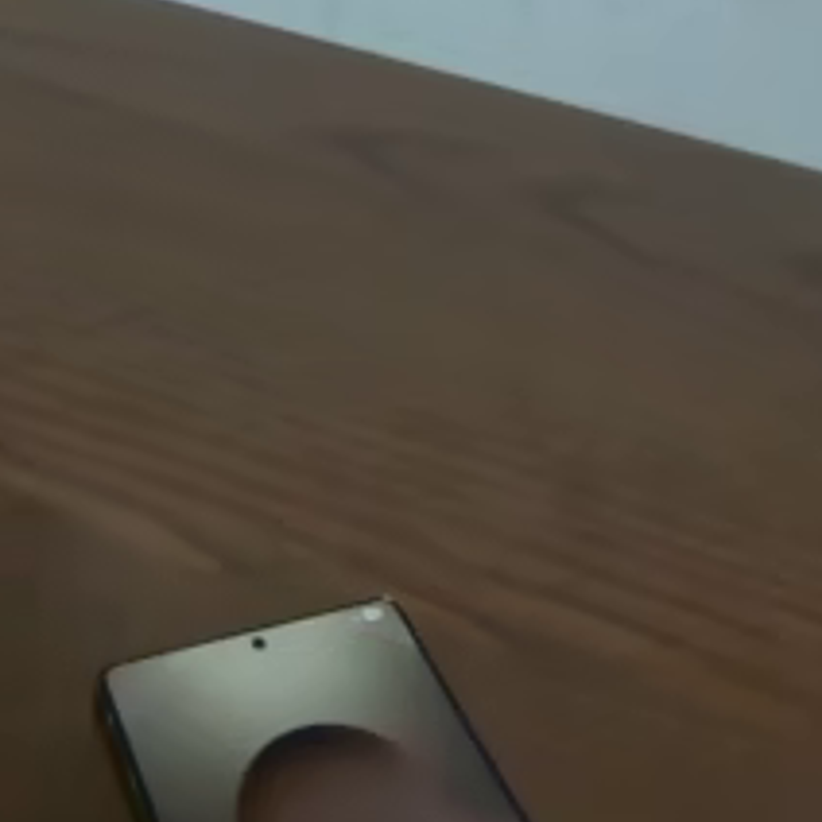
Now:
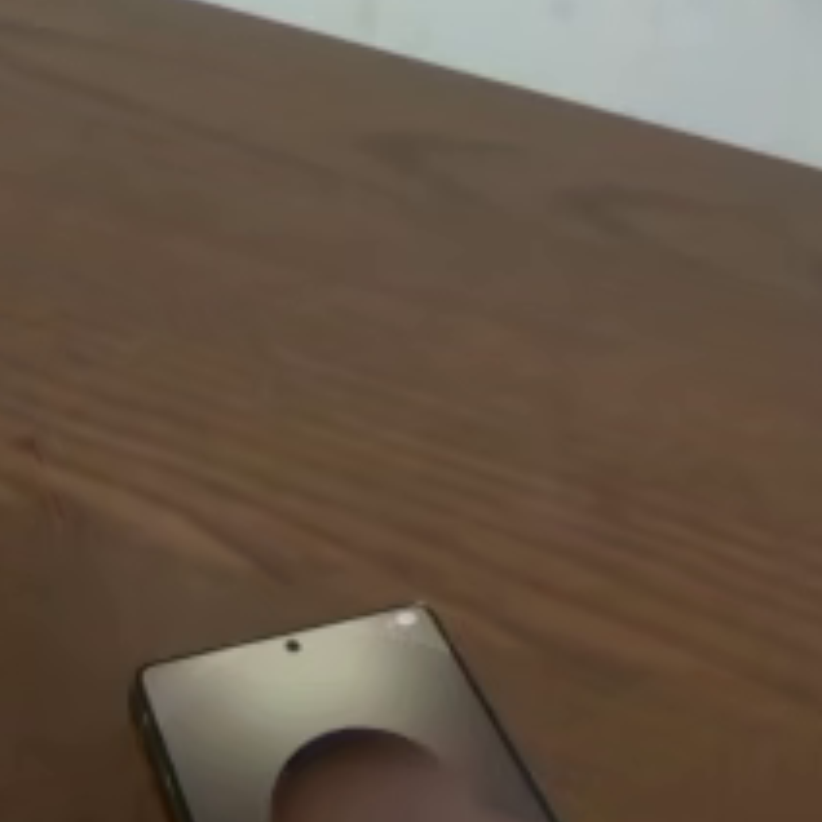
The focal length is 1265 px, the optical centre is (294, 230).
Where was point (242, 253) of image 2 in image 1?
[207, 252]
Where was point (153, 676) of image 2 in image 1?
[117, 676]
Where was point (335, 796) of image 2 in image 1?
[303, 794]
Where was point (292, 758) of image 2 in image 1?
[259, 755]
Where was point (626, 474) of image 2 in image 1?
[592, 468]
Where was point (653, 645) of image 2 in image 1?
[620, 637]
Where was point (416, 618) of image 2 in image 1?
[383, 613]
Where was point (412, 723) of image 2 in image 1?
[380, 718]
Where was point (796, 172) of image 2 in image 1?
[759, 167]
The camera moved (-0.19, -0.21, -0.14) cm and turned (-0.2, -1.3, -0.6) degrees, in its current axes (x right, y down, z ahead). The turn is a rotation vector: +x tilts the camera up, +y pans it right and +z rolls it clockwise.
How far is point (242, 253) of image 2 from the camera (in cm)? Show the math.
In image 1: (207, 252)
Lens distortion: small
With the camera's turn undone = (207, 252) rotated by (0.2, 1.3, 0.6) degrees = (236, 247)
Parallax in x = 236 - 242 = -6 px, too small to triangulate
Depth by eye ≈ 44.1 cm
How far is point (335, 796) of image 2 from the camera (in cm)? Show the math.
In image 1: (303, 794)
Lens distortion: small
With the camera's turn undone = (303, 794) rotated by (0.2, 1.3, 0.6) degrees = (326, 789)
Parallax in x = 326 - 335 = -9 px, too small to triangulate
Depth by eye ≈ 26.0 cm
